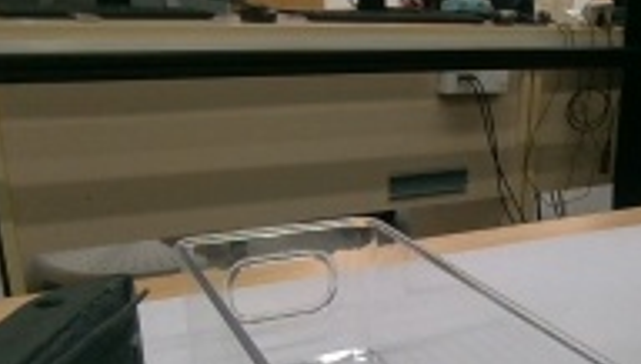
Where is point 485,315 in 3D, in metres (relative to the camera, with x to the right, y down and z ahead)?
(0.063, 0.050, 0.266)

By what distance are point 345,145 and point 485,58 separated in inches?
16.72

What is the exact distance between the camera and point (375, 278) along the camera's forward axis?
346 millimetres

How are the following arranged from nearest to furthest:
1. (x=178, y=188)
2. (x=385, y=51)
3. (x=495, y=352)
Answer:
1. (x=495, y=352)
2. (x=385, y=51)
3. (x=178, y=188)

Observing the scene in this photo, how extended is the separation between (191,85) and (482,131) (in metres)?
0.694

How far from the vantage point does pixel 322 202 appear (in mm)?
1666

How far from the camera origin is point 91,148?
1.464 meters

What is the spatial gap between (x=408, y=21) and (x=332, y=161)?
0.490 metres

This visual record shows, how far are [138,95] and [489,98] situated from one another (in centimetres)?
79.8

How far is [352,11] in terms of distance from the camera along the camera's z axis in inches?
78.63

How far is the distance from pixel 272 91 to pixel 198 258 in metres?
1.244

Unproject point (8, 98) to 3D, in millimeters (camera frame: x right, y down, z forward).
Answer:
(-550, -144, 1396)

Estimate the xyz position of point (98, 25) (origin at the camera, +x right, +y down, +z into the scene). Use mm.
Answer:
(-405, -287, 1446)

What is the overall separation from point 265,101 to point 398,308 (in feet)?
4.086

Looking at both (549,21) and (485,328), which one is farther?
(549,21)

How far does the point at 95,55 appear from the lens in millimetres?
1121

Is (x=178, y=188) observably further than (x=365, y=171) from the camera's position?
No

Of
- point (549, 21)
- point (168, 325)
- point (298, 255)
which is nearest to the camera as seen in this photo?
point (298, 255)

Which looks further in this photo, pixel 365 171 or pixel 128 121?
pixel 365 171

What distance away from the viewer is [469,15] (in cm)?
189.2

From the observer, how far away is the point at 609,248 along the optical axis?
0.531 meters

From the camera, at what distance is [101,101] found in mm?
1448

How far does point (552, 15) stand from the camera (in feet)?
6.498
